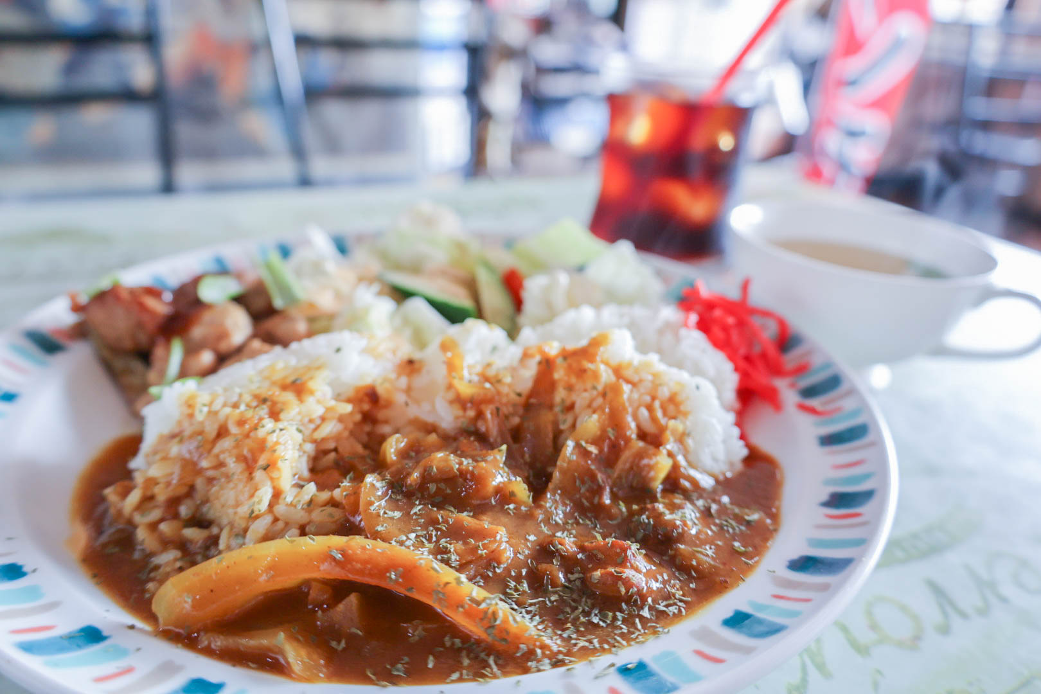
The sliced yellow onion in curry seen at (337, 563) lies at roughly 19.4 centimeters from the camera.
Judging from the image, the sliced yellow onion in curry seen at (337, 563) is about 8.6 centimeters long.
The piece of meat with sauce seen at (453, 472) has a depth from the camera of 22.4 centimeters.
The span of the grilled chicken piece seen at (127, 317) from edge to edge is 2.9 centimeters.
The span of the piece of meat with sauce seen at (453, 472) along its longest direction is 4.0 centimeters.
